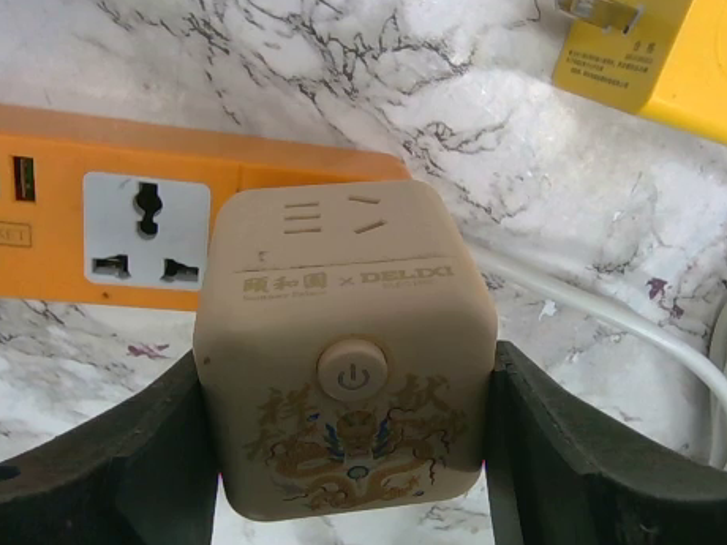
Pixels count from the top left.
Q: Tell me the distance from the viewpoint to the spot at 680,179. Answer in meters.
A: 0.228 m.
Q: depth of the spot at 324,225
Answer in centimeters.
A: 13.4 cm.
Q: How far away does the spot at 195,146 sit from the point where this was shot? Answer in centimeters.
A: 18.2 cm.
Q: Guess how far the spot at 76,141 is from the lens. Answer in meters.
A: 0.168 m.
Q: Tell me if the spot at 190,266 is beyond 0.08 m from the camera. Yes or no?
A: Yes.
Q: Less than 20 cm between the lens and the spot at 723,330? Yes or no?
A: No.
